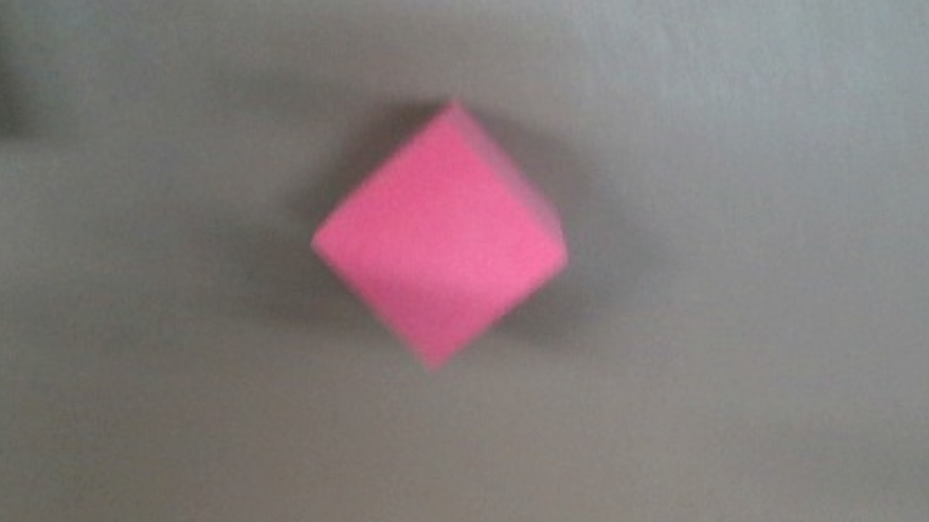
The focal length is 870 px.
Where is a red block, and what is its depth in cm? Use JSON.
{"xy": [442, 232], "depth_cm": 26.7}
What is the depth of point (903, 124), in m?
0.307
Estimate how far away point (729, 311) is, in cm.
33.4
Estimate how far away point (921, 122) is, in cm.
30.7
